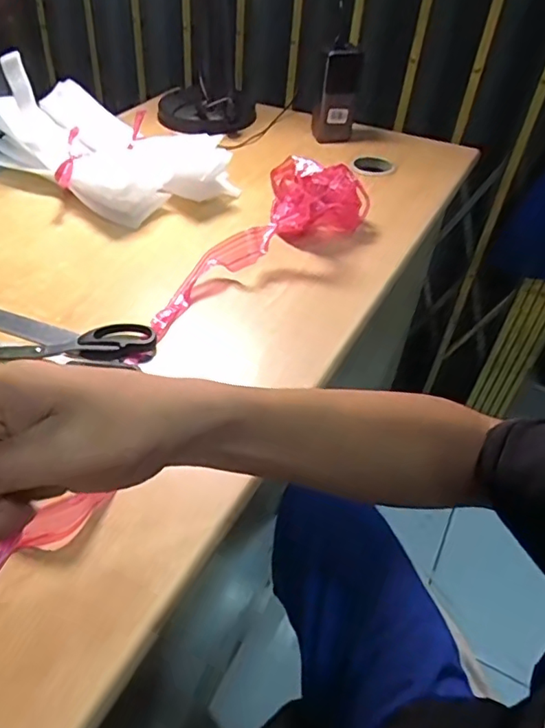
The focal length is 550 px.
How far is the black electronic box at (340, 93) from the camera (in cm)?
83.9
